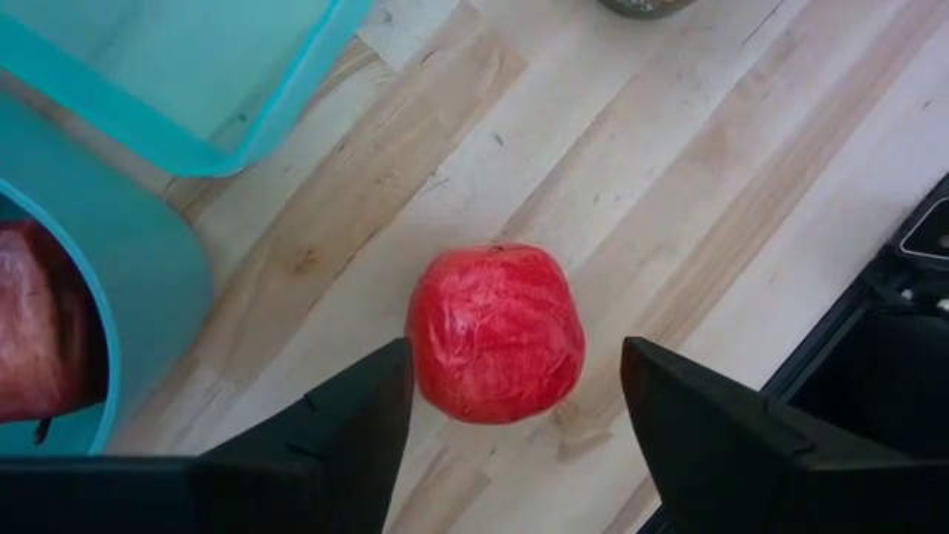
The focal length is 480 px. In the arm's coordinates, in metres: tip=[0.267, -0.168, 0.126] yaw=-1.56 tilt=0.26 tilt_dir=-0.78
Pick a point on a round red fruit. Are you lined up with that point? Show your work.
Round red fruit: at (497, 334)
Where the gripper would land: (470, 290)
Gap right in the image ~ 0.009 m
Gap up in the image ~ -0.015 m
Image right, in the arm's axes = (cos(yaw), sin(yaw)) = (cos(-1.56), sin(-1.56)) = (0.011, -1.000)
Image up, in the arm's axes = (-sin(yaw), cos(yaw)) = (1.000, 0.011)
Move = gap right * image right + gap up * image up = 0.009 * (0.011, -1.000) + (-0.015) * (1.000, 0.011) = (-0.015, -0.009) m
Target = tip + move = (0.267, -0.168) + (-0.015, -0.009) = (0.252, -0.177) m
Distance to move = sqrt((-0.015)**2 + (-0.009)**2) = 0.017 m
Lined up (within 0.02 m)? 0.017 < 0.02, so yes
